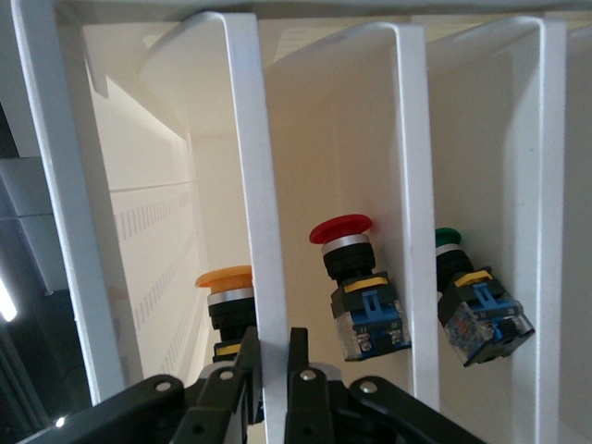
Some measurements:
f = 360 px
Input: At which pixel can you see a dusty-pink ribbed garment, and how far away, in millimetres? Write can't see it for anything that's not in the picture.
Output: can't see it
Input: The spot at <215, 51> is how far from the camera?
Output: 152 millimetres
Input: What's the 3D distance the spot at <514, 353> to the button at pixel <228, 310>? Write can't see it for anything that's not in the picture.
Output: 158 millimetres
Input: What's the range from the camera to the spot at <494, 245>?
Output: 206 millimetres
